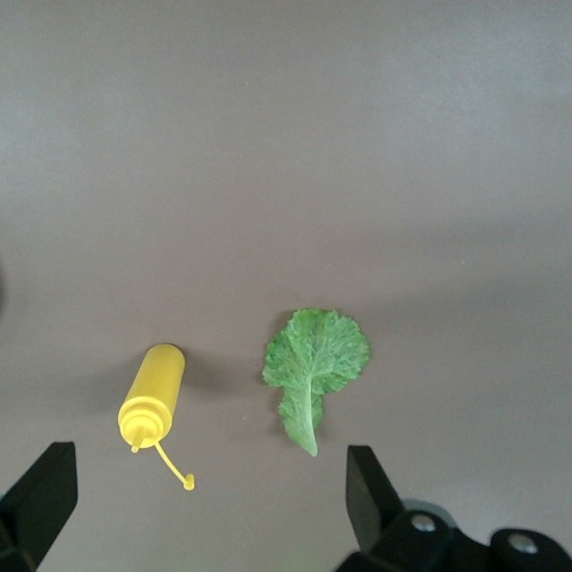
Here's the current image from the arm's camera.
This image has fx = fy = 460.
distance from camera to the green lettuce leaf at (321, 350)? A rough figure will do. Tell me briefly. 523 mm or so.
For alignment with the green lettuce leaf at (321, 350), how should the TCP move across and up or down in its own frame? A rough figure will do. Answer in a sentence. Shift 99 mm to the right and 53 mm down.
